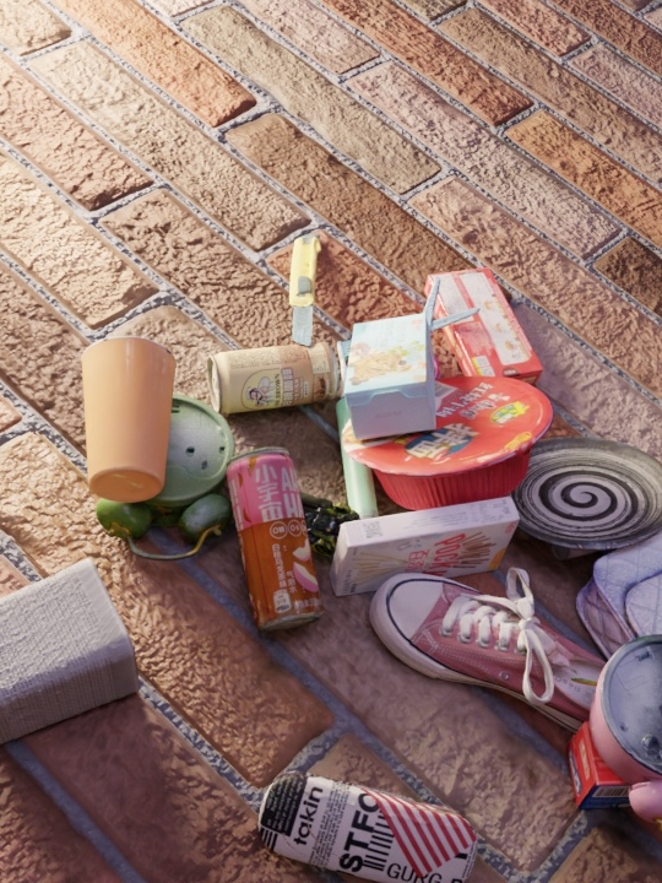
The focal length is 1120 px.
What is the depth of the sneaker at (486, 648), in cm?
94.2
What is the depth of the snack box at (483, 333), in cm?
119.5
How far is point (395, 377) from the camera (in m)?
1.029
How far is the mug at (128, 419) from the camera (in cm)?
93.2
